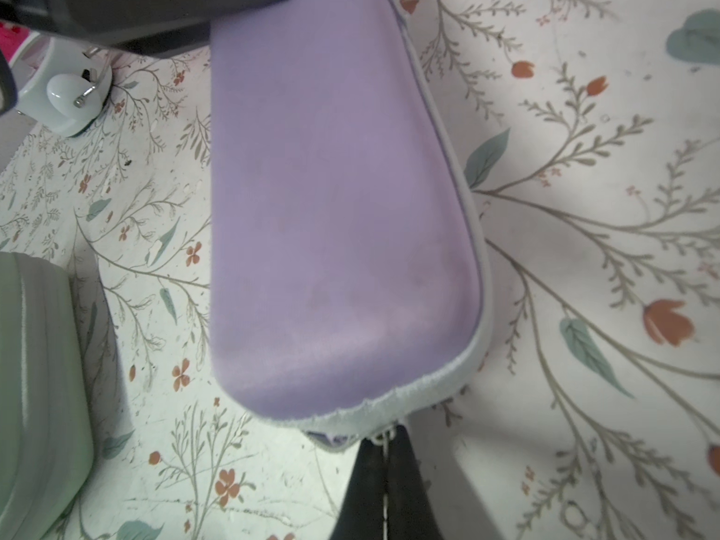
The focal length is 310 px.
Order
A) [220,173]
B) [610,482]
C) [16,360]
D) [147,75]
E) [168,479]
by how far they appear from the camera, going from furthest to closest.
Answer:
[147,75]
[16,360]
[168,479]
[220,173]
[610,482]

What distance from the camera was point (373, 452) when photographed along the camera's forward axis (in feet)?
0.27

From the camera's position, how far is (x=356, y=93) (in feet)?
0.30

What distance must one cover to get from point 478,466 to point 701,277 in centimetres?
7.8

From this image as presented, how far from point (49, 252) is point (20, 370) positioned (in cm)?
16.1

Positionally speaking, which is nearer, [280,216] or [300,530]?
[280,216]

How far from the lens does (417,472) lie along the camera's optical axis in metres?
0.07

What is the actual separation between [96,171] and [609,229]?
1.232 ft

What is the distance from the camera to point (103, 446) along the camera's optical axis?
0.591ft

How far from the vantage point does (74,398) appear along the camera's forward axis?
0.609 feet

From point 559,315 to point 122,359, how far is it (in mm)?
227

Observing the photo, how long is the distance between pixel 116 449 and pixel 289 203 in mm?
173

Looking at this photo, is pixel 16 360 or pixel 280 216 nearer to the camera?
pixel 280 216

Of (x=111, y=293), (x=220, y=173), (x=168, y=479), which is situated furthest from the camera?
(x=111, y=293)

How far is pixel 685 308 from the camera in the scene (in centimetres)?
7.6

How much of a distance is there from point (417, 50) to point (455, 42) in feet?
0.06

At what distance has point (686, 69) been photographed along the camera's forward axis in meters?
0.09

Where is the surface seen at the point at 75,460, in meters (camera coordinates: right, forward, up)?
(-0.140, 0.167, -0.088)

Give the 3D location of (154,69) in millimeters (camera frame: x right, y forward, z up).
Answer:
(-187, 301, 172)

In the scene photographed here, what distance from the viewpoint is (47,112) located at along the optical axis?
0.32 meters

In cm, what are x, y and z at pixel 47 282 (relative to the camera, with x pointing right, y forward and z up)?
(-20.8, 22.7, -0.8)

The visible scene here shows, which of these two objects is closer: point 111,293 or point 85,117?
point 111,293

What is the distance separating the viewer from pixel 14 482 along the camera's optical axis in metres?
0.15
